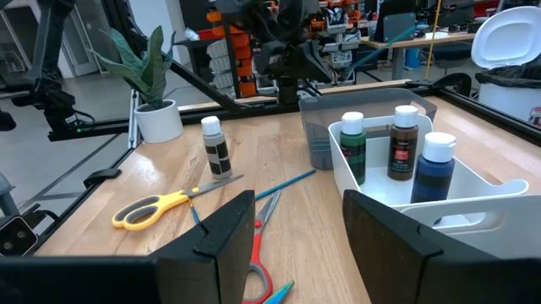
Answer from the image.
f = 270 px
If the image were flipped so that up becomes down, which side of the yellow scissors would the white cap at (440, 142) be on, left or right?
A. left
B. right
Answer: B.
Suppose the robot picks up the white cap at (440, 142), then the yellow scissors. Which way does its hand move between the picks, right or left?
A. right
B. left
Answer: B.
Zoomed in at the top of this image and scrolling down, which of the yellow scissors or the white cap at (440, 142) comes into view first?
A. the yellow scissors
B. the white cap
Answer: B.
